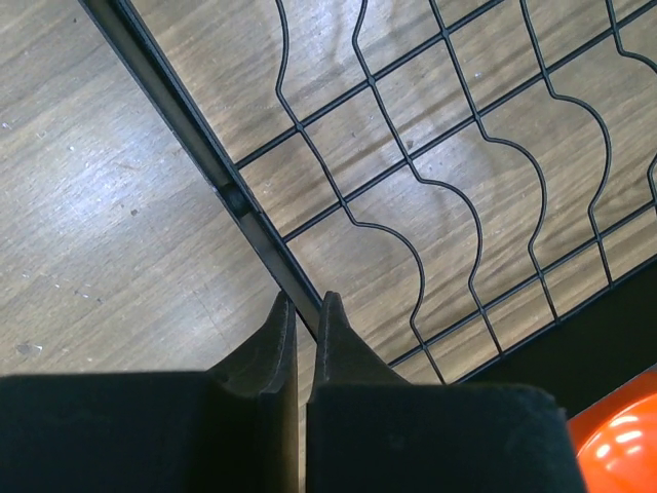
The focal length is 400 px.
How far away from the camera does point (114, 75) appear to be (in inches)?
6.49

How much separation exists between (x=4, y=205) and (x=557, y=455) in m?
0.22

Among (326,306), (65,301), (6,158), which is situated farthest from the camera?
(65,301)

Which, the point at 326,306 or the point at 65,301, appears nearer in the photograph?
the point at 326,306

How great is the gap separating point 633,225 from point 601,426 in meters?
0.12

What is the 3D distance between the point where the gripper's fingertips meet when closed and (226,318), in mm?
80

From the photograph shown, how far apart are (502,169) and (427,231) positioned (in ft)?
0.17

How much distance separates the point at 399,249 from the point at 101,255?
0.15 m

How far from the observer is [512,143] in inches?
8.16

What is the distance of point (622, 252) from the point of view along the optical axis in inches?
9.65

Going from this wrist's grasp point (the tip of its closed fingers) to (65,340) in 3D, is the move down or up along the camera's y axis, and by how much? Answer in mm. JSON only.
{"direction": "down", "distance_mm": 25}

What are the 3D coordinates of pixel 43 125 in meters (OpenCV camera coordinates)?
(-0.120, -0.052, 0.166)

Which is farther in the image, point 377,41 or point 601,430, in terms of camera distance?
point 601,430

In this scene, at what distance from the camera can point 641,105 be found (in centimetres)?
21.6

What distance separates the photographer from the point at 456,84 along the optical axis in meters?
0.19

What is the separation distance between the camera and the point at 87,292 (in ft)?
0.63

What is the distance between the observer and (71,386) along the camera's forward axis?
0.03 meters

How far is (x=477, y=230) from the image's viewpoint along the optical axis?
22.2 cm

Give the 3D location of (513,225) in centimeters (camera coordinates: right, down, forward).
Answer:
(10.3, -1.5, 22.5)

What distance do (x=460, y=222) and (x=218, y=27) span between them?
0.15 m

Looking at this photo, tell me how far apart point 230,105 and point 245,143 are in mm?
17

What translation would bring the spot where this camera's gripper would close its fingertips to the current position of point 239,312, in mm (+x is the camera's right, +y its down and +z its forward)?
(-42, 13, 61)

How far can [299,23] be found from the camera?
172 millimetres

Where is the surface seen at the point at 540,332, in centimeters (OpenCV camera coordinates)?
(13.2, 5.1, 25.1)

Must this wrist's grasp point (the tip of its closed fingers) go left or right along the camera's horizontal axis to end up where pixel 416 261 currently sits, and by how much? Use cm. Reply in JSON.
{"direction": "right", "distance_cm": 5.3}

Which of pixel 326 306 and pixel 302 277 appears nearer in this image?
pixel 326 306

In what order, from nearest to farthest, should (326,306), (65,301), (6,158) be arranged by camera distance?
(326,306) → (6,158) → (65,301)
